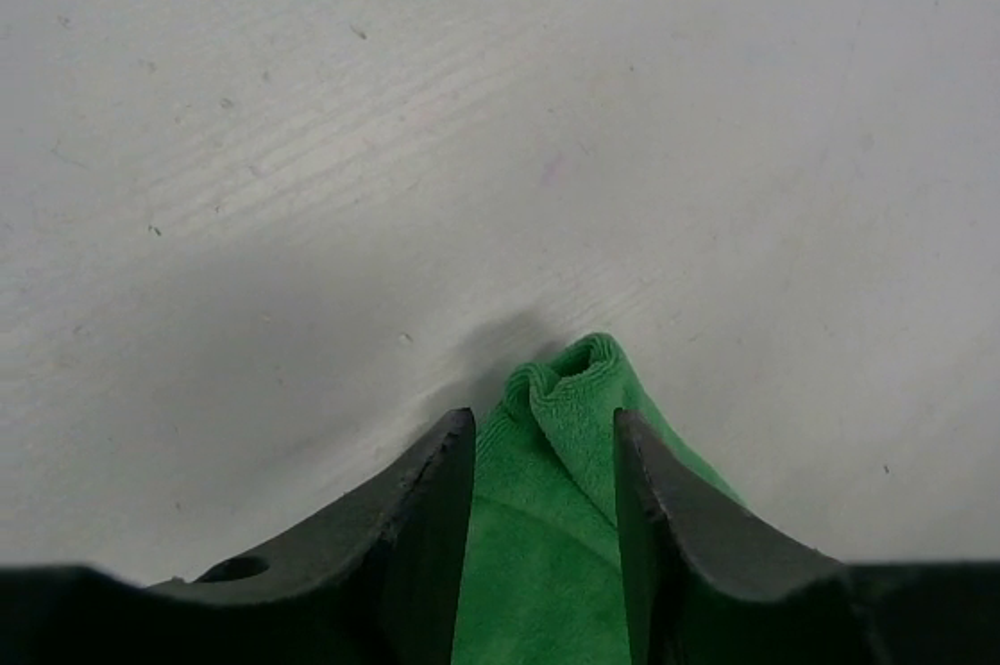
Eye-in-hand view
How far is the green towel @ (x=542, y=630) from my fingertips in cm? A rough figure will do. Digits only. 13
